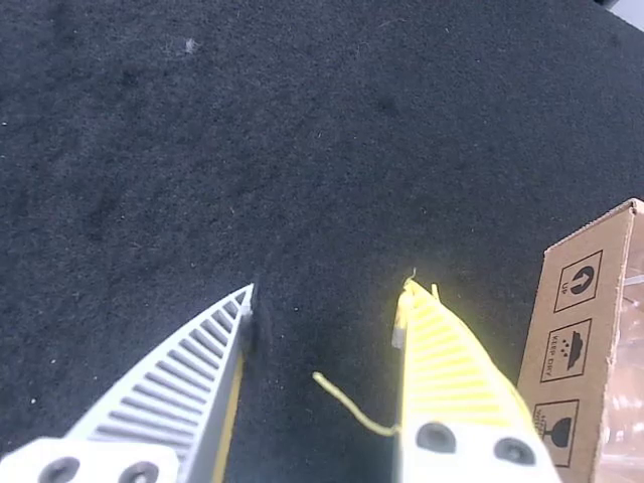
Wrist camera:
**Question:** What's the distance to the spot at 156,44 from the camera position? Report lengths in inches. Return JSON.
**Answer:** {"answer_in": 9.0}

**Question:** The spot at 492,281 is how far from the spot at 573,453? Report lengths in inches. Return JSON.
**Answer:** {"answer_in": 3.4}

**Question:** Distance from the spot at 207,400 to the spot at 22,140? Report lengths in inches. Return JSON.
**Answer:** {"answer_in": 6.5}

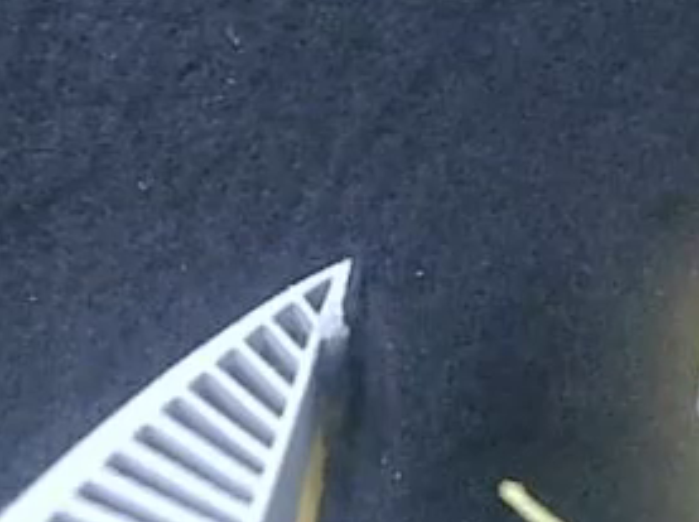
**Question:** What's the distance to the spot at 553,470 from the camera position? Report lengths in inches. Return JSON.
**Answer:** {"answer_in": 7.0}

**Question:** The spot at 8,344 is how far from the spot at 682,104? Report lengths in inches. Return JSON.
**Answer:** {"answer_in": 4.6}

**Question:** Distance from the spot at 215,190 to the spot at 553,470? Report lengths in inches. Return JSON.
**Answer:** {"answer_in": 2.7}

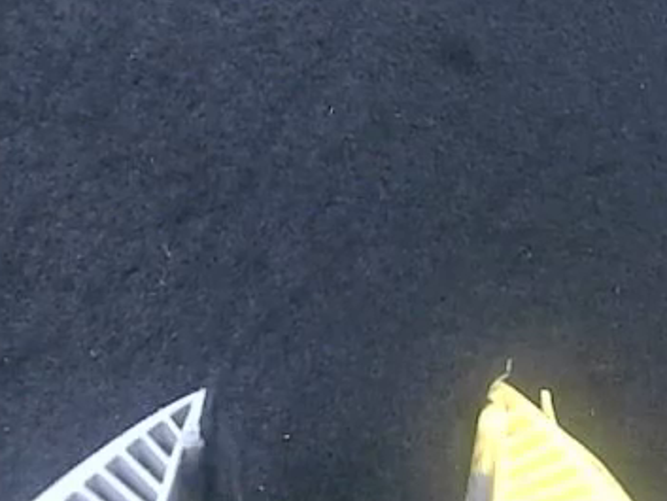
**Question:** What's the distance to the spot at 547,292 from the camera position? Report lengths in inches. Return JSON.
**Answer:** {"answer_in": 8.7}

**Question:** The spot at 144,362 is how far from the spot at 424,443? Report lengths in inches. Return JSON.
**Answer:** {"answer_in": 2.6}

**Question:** Distance from the spot at 547,292 to the spot at 140,375? Report lengths in inches. Return JSON.
**Answer:** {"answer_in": 4.1}

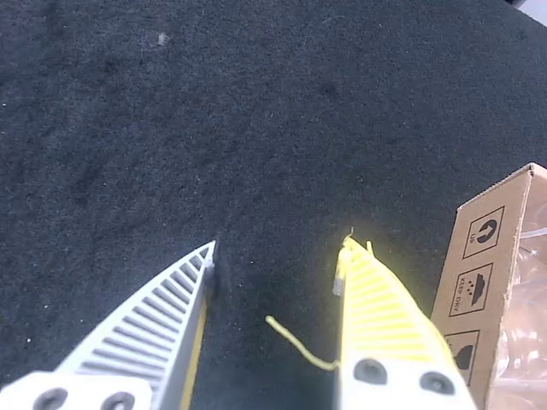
**Question:** What's the distance to the spot at 420,79 from the camera position? Report lengths in inches. Return JSON.
**Answer:** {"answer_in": 10.7}

**Question:** The spot at 420,79 is how far from the spot at 283,271? Report lengths in inches. Return JSON.
**Answer:** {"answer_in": 6.9}

**Question:** Distance from the spot at 66,103 to the spot at 421,141? Report lengths in inches. Return JSON.
**Answer:** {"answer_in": 8.2}

